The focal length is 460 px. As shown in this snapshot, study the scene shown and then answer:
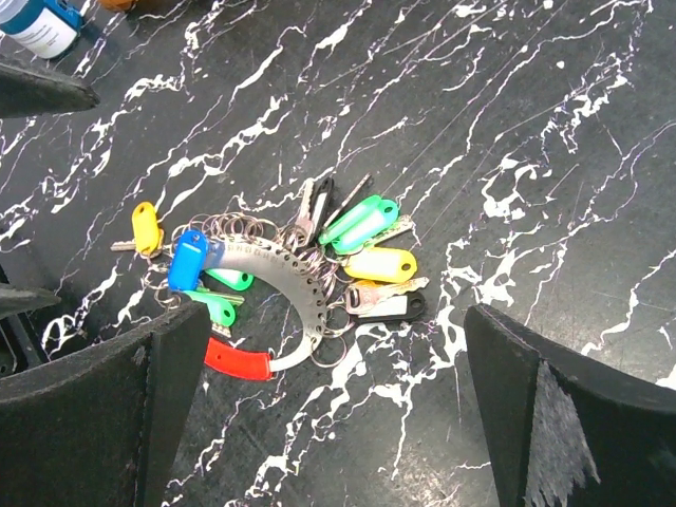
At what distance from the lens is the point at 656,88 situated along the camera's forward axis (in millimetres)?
259

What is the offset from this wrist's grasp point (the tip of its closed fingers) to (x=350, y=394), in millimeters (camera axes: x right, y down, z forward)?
(9, 67, 129)

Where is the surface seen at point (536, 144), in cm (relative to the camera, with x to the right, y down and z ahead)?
(12.2, -6.7, 27.7)

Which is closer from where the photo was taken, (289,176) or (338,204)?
(338,204)

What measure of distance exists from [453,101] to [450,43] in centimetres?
4.7

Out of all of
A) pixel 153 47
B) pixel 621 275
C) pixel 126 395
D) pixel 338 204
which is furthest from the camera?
pixel 153 47

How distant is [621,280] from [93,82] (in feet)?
1.576

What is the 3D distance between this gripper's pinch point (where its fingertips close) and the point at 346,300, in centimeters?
14.0

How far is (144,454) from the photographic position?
104mm

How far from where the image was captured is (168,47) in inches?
16.81

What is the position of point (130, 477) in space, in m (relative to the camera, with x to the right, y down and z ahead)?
(-0.044, 0.047, 0.098)

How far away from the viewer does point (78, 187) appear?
420mm

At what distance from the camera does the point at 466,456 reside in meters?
0.245

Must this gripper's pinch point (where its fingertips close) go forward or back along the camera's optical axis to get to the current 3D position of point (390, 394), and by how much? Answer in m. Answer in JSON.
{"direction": "forward", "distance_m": 0.120}

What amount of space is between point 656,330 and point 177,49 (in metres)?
0.429

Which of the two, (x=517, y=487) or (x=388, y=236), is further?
(x=388, y=236)

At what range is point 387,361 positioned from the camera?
27.5 centimetres

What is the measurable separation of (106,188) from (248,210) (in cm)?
15.2

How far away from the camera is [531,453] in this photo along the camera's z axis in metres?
0.092

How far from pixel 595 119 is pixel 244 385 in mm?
276

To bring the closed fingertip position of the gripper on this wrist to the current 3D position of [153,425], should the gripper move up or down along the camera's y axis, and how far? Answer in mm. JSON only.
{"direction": "down", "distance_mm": 21}

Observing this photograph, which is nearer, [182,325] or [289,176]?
[182,325]

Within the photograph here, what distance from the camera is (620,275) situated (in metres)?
0.240

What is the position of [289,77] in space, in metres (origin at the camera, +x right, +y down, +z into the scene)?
(-0.037, -0.138, 0.363)

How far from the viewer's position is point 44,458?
0.071m

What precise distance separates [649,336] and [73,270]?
41.9 cm

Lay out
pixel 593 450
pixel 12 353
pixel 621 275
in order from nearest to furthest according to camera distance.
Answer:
pixel 593 450 < pixel 621 275 < pixel 12 353
